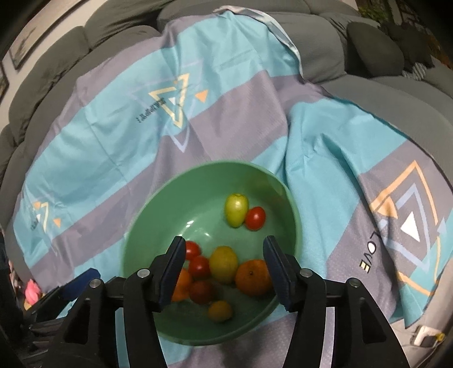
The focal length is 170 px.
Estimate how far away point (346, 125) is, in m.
0.270
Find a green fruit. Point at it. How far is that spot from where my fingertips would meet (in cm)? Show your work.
Where the fingertips would meet: pixel (227, 242), depth: about 12.9 cm
Green fruit: pixel (236, 203), depth: about 22.6 cm
Forward = object depth - fingertip depth = 22.6 - 12.9 = 9.7 cm
Right of the fingertips: about 1.3 cm
Down from the fingertips: about -2.4 cm
Total distance = sqrt(forward^2 + right^2 + down^2) = sqrt(9.7^2 + 1.3^2 + (-2.4)^2) = 10.1 cm
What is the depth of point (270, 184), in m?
0.181
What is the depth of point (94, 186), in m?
0.378
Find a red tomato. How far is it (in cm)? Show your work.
Location: (255, 217)
Edges: (252, 230), (258, 206)
Size in the image = sqrt((258 - 252)^2 + (230 - 206)^2) = 25 px
Real size: about 3.2 cm
Depth = focal length * real size / size in the image = 170 * 3.2 / 25 = 21.8 cm
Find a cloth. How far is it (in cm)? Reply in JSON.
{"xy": [184, 98], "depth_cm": 36.6}
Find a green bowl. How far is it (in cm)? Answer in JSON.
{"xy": [187, 207], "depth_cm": 25.7}
